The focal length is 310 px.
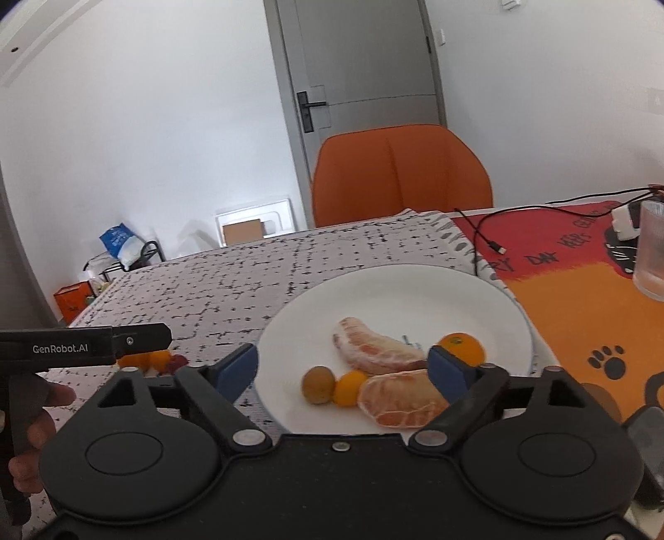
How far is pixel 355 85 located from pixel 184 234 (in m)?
1.365

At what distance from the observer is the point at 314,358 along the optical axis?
0.249 m

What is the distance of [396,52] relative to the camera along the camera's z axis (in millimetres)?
1364

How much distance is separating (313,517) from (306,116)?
173.7 cm

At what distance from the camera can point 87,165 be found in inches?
59.19

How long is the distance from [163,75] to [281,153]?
3.044 ft

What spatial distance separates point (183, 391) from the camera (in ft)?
0.241

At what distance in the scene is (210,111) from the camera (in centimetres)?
147.5

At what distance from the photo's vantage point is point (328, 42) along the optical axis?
4.353ft

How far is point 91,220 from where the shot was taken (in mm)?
1678

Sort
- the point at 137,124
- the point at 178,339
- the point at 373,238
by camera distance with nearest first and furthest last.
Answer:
the point at 178,339, the point at 373,238, the point at 137,124

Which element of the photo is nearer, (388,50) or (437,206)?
(437,206)

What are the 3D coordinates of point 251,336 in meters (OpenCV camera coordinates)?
(-0.092, 0.064, 0.305)

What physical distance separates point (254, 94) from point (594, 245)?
5.533ft

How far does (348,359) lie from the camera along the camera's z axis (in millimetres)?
228

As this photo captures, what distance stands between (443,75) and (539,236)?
4.695ft

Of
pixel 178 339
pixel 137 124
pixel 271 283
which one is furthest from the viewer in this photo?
pixel 137 124

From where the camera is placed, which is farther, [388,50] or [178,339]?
[388,50]

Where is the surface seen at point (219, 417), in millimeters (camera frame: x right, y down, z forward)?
(-28, 33, 62)

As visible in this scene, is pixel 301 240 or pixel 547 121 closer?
pixel 301 240

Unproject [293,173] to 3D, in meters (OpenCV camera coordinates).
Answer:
(-0.272, -0.566, 1.673)

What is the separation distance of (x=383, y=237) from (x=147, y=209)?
6.082 feet

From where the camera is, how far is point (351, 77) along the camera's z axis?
1.426 meters
